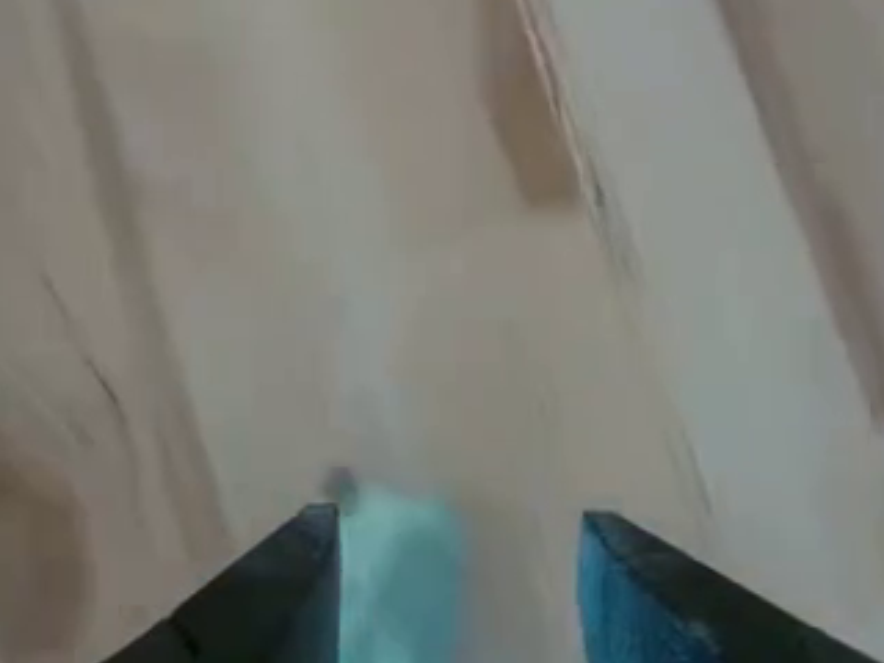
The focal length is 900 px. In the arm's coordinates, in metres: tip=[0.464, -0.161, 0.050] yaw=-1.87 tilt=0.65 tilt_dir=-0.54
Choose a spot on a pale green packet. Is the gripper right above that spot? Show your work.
Pale green packet: pixel (390, 658)
Going straight down, the gripper lands at: (418, 584)
Offset right in the image ≈ -0.005 m
Offset up in the image ≈ -0.011 m
Image right, in the arm's axes = (cos(yaw), sin(yaw)) = (cos(-1.87), sin(-1.87)) = (-0.295, -0.956)
Image up, in the arm's axes = (-sin(yaw), cos(yaw)) = (0.956, -0.295)
Move = offset right × image right + offset up × image up = -0.005 × (-0.295, -0.956) + (-0.011) × (0.956, -0.295) = (-0.009, 0.008) m
Goal = tip + move = (0.464, -0.161) + (-0.009, 0.008) = (0.455, -0.153) m
Length of the move = √((-0.009)² + 0.008²) = 0.012 m
Lined up (within 0.02 m)? 0.012 < 0.02, so yes
